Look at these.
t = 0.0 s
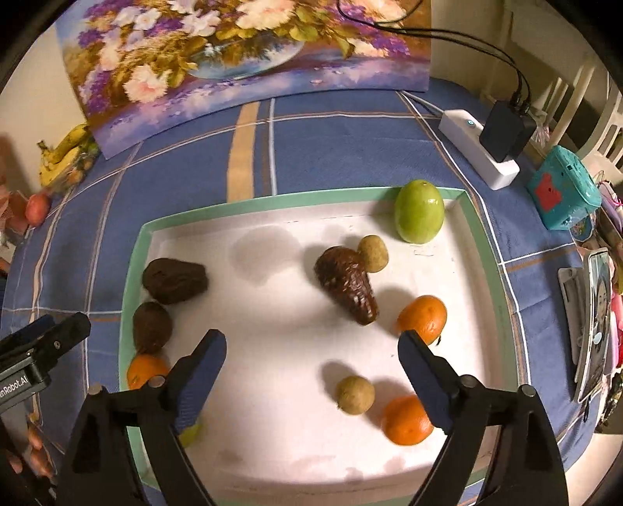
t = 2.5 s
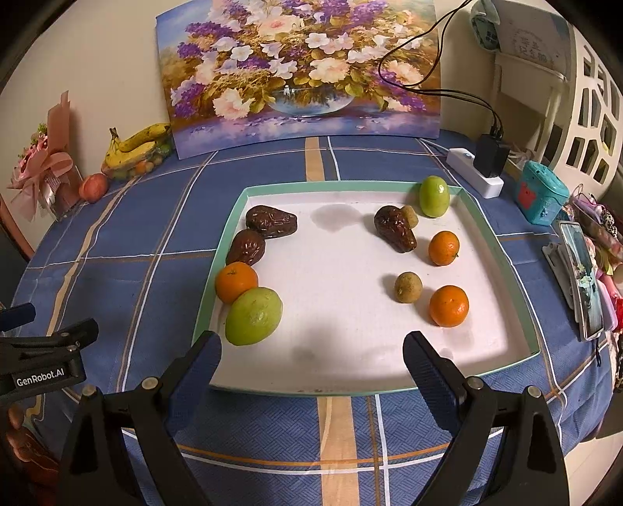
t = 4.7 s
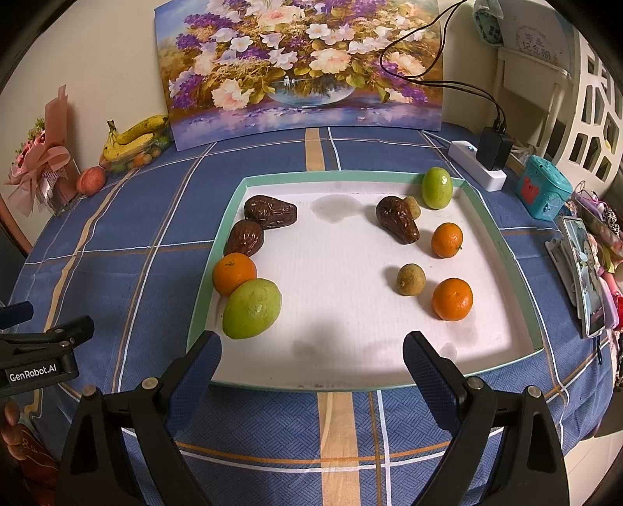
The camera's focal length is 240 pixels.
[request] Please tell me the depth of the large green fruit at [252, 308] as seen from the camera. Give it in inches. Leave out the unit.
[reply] 6.5
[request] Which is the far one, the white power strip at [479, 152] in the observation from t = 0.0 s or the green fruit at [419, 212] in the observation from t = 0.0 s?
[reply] white power strip
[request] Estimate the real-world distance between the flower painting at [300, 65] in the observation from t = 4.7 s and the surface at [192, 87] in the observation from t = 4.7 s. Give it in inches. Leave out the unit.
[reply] 8.7
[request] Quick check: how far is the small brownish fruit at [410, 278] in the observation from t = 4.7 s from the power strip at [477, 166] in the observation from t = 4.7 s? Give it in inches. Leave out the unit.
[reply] 10.9
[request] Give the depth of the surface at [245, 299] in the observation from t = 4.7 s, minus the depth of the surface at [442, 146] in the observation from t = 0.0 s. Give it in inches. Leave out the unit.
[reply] -2.3
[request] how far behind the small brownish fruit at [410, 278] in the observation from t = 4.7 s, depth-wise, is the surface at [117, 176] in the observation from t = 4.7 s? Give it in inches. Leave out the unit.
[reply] 9.7
